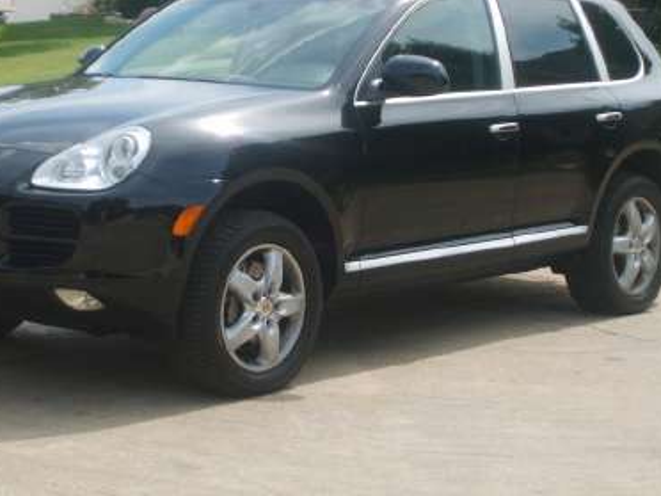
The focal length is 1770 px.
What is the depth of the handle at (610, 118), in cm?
877.2
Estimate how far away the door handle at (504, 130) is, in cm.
807.5
